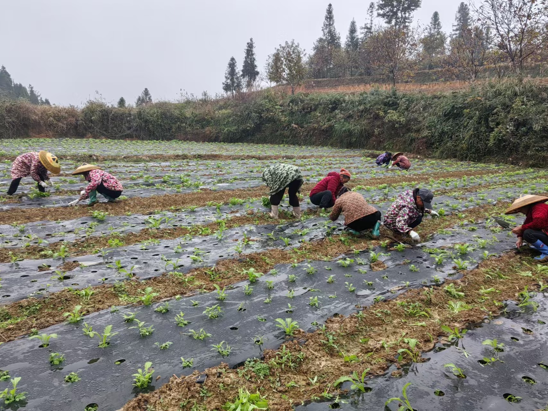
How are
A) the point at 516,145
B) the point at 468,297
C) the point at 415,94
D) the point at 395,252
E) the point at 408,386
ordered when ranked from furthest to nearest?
the point at 415,94
the point at 516,145
the point at 395,252
the point at 468,297
the point at 408,386

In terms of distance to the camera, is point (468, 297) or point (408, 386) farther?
point (468, 297)

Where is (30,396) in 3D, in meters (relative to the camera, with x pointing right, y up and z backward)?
(-1.94, -1.52, -2.48)

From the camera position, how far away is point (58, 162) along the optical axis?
323 inches

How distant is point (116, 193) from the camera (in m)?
7.85

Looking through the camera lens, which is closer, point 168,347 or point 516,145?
point 168,347

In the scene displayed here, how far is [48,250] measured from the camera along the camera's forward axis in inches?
206

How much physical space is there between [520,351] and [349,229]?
3.57 meters

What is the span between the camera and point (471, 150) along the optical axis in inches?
743

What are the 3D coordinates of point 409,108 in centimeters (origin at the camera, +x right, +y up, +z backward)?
(1036, 742, -2383)

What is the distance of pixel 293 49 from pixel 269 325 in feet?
120

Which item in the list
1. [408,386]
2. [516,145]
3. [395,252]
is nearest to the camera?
[408,386]

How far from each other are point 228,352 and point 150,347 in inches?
31.3

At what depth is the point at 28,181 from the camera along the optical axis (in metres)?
9.96

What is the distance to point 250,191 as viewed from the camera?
9992 mm

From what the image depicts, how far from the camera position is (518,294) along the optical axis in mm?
4061

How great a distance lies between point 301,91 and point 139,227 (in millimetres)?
32123

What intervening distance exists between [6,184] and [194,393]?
10273mm

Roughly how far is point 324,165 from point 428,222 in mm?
9065

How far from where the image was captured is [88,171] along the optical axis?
7317 mm

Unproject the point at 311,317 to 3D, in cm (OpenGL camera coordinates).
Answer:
(44, -130, -362)

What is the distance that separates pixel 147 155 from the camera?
17.6 meters

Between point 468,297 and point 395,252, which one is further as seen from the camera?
point 395,252
